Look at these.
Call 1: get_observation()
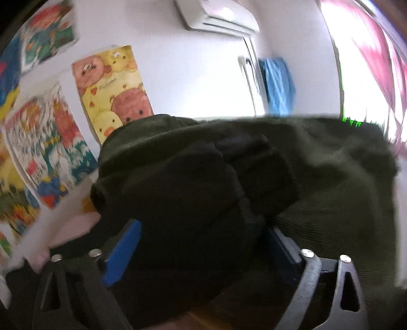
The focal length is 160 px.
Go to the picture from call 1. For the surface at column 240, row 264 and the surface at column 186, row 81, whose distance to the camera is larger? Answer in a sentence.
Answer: The surface at column 186, row 81 is further.
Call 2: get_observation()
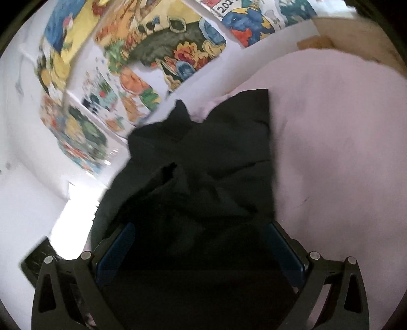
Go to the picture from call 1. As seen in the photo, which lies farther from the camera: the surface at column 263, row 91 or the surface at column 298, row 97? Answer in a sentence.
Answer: I'd go with the surface at column 298, row 97.
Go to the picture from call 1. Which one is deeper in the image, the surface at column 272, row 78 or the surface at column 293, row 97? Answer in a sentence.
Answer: It would be the surface at column 293, row 97.
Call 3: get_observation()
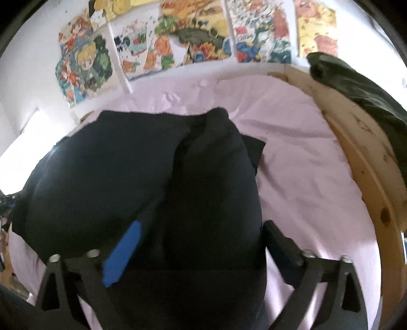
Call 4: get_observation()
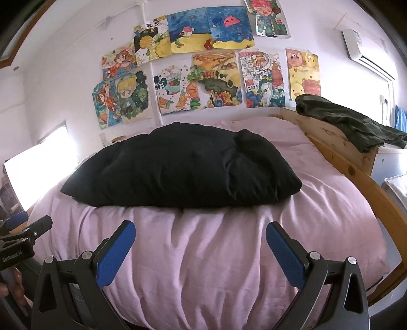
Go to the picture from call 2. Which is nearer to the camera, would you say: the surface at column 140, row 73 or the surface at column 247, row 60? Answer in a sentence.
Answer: The surface at column 247, row 60 is closest.
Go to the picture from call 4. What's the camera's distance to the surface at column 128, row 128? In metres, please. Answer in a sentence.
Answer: It's 1.01 metres away.
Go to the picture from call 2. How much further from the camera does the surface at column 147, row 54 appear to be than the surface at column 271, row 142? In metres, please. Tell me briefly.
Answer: 0.16 metres behind.
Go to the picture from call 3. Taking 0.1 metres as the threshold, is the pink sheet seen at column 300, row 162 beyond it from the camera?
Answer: Yes
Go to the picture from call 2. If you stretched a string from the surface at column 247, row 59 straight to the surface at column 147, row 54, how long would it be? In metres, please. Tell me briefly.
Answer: roughly 0.27 metres
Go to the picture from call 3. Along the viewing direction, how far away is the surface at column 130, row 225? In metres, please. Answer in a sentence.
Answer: I'd say 0.10 metres.
